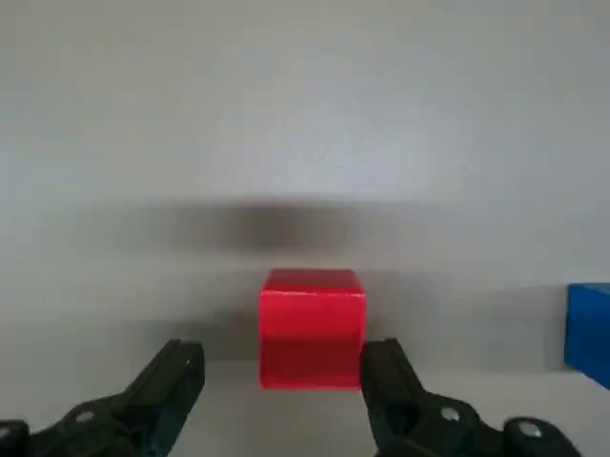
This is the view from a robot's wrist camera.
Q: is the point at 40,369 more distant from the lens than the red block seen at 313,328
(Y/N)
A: Y
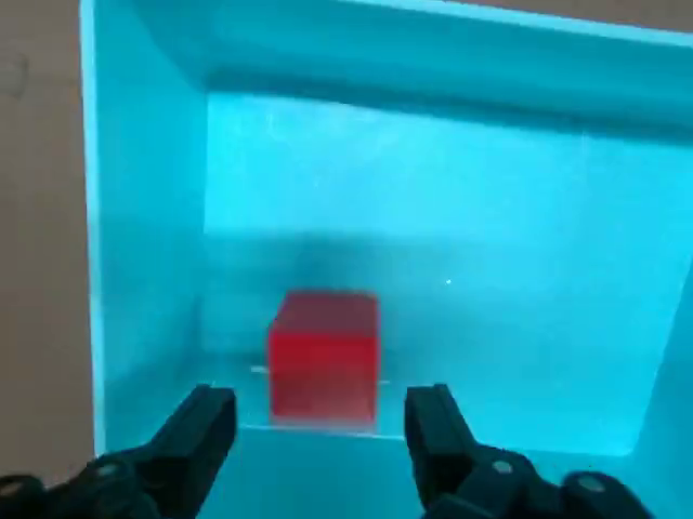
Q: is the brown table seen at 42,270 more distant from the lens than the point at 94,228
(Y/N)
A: Y
